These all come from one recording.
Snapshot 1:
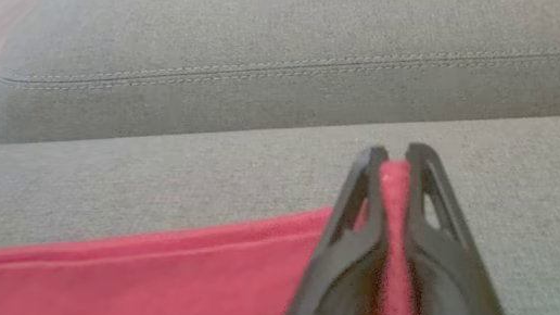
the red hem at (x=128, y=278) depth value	19.1 cm
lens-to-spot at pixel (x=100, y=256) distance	20.3 cm
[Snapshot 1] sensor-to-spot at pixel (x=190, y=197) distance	23.9 cm
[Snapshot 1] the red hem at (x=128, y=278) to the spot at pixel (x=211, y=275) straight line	2.8 cm
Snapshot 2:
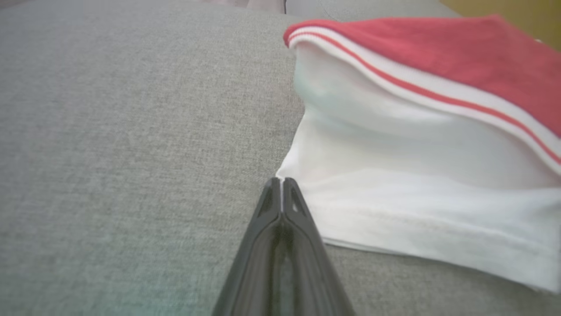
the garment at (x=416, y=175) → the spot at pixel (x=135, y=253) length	12.5 cm
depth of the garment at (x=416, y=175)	10.3 cm
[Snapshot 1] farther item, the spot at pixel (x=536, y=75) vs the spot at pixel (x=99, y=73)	the spot at pixel (x=99, y=73)
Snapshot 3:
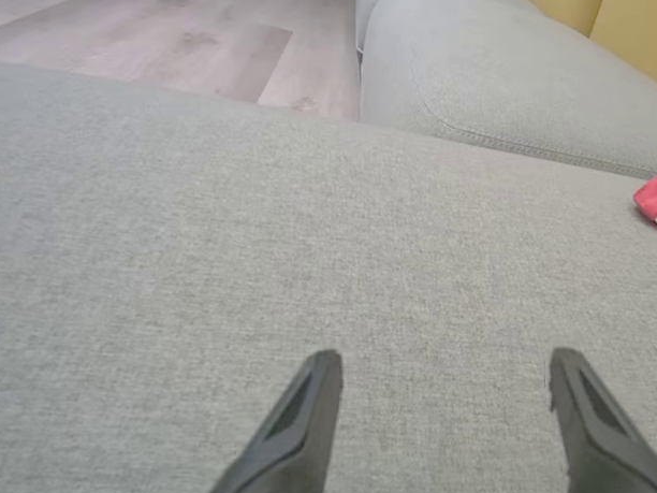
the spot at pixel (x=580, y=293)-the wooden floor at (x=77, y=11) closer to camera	the spot at pixel (x=580, y=293)
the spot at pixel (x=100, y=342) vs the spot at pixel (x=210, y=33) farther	the spot at pixel (x=210, y=33)
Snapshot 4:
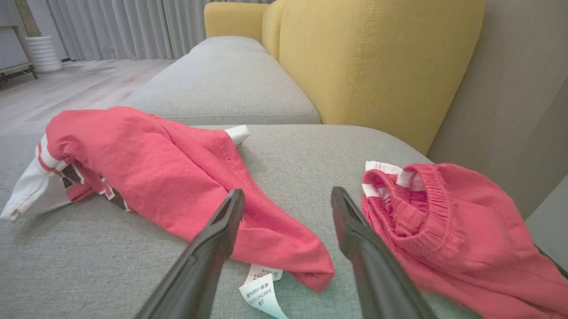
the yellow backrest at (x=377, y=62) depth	46.5 cm
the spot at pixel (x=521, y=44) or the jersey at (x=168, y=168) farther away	the spot at pixel (x=521, y=44)
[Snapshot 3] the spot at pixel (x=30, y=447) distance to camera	14.5 cm
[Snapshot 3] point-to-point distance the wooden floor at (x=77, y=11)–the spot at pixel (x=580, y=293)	206.6 cm
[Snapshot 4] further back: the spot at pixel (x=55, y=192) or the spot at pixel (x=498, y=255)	the spot at pixel (x=55, y=192)
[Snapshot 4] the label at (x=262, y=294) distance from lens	13.8 cm
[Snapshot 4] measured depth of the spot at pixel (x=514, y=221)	19.3 cm
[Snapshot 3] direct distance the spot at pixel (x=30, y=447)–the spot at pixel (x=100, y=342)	3.9 cm
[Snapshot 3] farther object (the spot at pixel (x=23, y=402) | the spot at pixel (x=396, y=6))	the spot at pixel (x=396, y=6)
